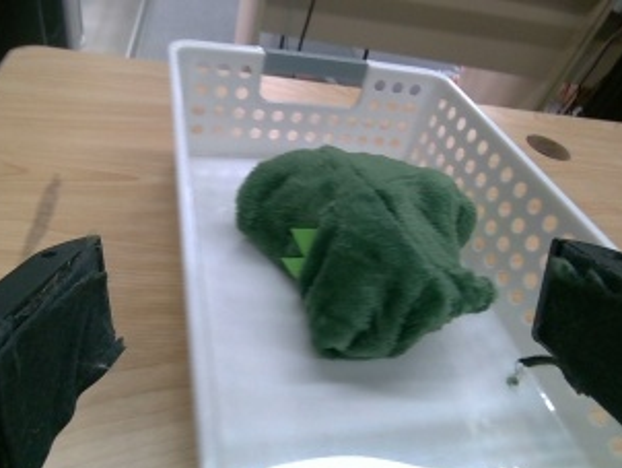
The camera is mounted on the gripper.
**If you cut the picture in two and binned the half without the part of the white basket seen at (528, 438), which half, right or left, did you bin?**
left

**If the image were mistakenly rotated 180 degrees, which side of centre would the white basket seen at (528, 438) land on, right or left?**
left

